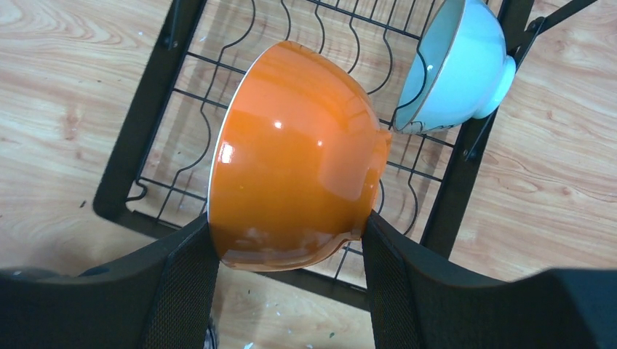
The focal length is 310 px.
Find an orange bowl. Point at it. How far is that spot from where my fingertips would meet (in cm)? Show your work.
Where the fingertips would meet: at (293, 213), depth ≈ 14.9 cm
Orange bowl: at (303, 143), depth ≈ 10.9 cm
Ahead = object depth − fingertip depth = 10.9 − 14.9 = -4.0 cm
Right of the fingertips ≈ 0.5 cm
Down from the fingertips ≈ -3.0 cm
Straight-line distance = √(ahead² + right² + down²) = √((-4.0)² + 0.5² + (-3.0)²) = 5.0 cm
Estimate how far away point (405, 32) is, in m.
0.312
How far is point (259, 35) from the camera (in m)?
0.324
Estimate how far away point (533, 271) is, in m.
0.328
